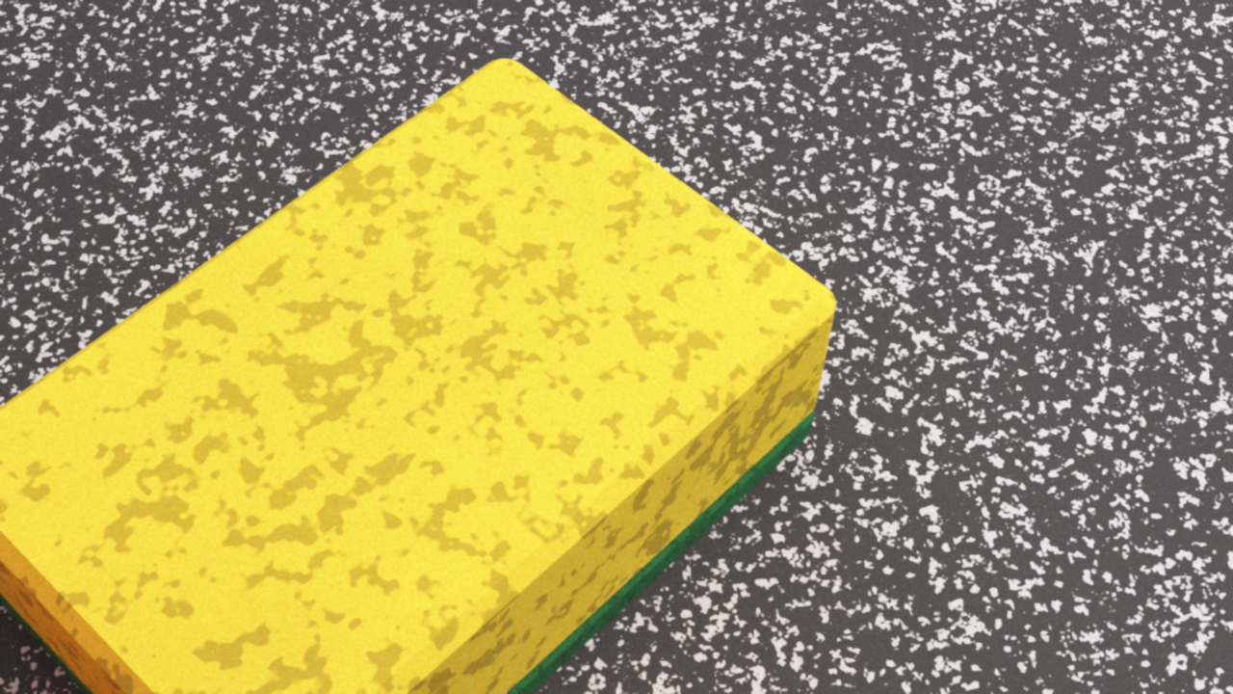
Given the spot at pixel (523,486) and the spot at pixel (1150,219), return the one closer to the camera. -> The spot at pixel (523,486).
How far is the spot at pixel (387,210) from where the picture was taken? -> 0.237 metres.
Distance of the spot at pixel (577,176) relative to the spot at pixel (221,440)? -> 0.061 metres.
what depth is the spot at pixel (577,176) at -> 0.241 metres.
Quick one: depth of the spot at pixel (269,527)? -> 0.208 metres.
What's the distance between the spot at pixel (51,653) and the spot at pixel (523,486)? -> 0.069 metres.
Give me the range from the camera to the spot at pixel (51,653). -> 0.230 metres.
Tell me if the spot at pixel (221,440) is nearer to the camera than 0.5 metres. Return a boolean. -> True
